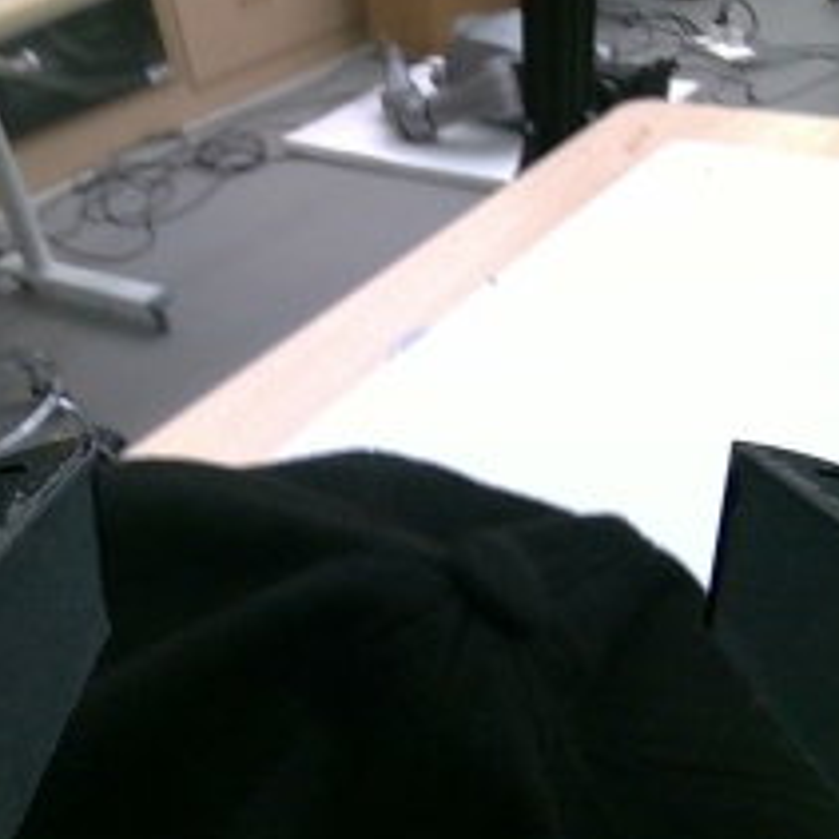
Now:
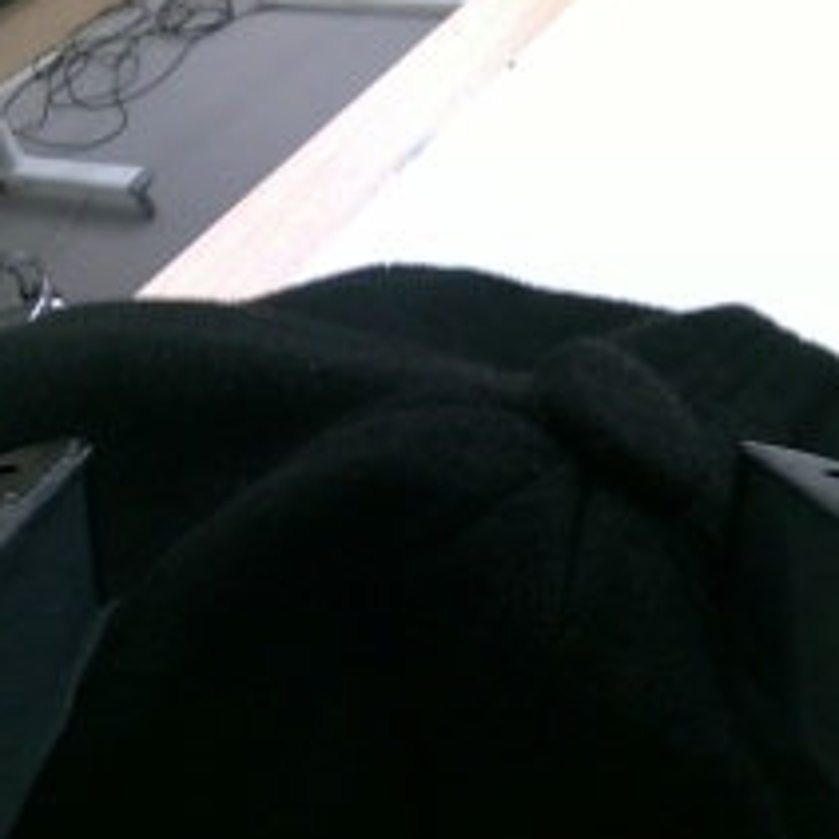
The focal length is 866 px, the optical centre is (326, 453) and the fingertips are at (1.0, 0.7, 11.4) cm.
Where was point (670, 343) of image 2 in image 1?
[558, 536]
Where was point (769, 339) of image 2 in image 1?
[628, 543]
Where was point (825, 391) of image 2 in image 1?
[663, 581]
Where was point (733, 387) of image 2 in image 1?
[595, 569]
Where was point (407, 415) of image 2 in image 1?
[368, 561]
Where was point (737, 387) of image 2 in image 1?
[598, 569]
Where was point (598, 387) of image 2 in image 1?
[481, 559]
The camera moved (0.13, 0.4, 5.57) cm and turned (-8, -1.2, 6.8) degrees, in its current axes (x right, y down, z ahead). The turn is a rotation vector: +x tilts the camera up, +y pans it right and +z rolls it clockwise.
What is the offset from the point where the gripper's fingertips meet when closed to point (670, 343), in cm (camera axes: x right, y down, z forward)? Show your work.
Same point in image 1: (558, 536)
Lens distortion: small
With the camera's turn undone = (558, 536) rotated by (8, 1.2, -6.8) degrees = (578, 386)
Shift in x = 578 − 670 = -92 px
Pixels from centre = 578 − 326 = 252 px
Depth = (focal length × move right − pixels from centre × move ahead) / shift = (866 × 0.13 − 252 × 5.57) / (-92) = (112.58 − 1403.64) / (-92) = -1291.06 / (-92) = 14.0 cm
Right of the camera = (x − centre x) × depth / focal length = (670 − 326) × 14.0 / 866 = 5.6 cm
Down from the camera = (y − centre y) × depth / focal length = (343 − 453) × 14.0 / 866 = -1.8 cm
From the fingertips = (right, down, depth) − fingertips = (5.6, -1.8, 14.0) − (1.0, 0.7, 11.4) = (4.6, -2.5, 2.6) cm
Would closing now pinch that exact spot? no
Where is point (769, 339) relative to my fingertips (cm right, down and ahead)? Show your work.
Same point in image 1: (628, 543)
Lens distortion: small
With the camera's turn undone = (628, 543) rotated by (8, 1.2, -6.8) degrees = (649, 385)
Shift in x = 649 − 769 = -120 px
Pixels from centre = 649 − 326 = 323 px
Depth = (focal length × move right − pixels from centre × move ahead) / shift = (866 × 0.13 − 323 × 5.57) / (-120) = (112.58 − 1799.11) / (-120) = -1686.53 / (-120) = 14.1 cm
Right of the camera = (x − centre x) × depth / focal length = (769 − 326) × 14.1 / 866 = 7.2 cm
Down from the camera = (y − centre y) × depth / focal length = (339 − 453) × 14.1 / 866 = -1.9 cm
From the fingertips = (right, down, depth) − fingertips = (7.2, -1.9, 14.1) − (1.0, 0.7, 11.4) = (6.2, -2.6, 2.7) cm
Would closing now pinch that exact spot? no
